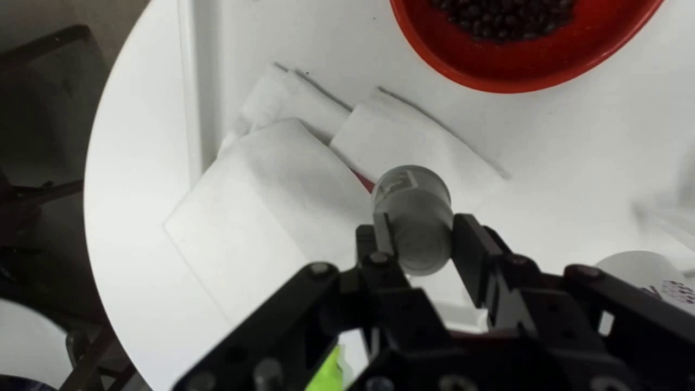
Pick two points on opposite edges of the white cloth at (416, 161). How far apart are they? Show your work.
True size ≈ 13.6 cm
Edges: (350, 115), (479, 204)
Size in the image = √((479 − 350)² + (204 − 115)²) = 157 px
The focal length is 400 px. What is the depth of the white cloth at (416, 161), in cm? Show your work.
Depth = focal length × true size / size in the image = 400 × 13.6 / 157 = 34.6 cm
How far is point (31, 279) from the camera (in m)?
1.596
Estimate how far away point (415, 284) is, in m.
0.410
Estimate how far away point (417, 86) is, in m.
0.318
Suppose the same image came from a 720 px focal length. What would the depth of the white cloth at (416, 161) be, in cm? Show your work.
Depth = focal length × true size / size in the image = 720 × 13.6 / 157 = 62.4 cm
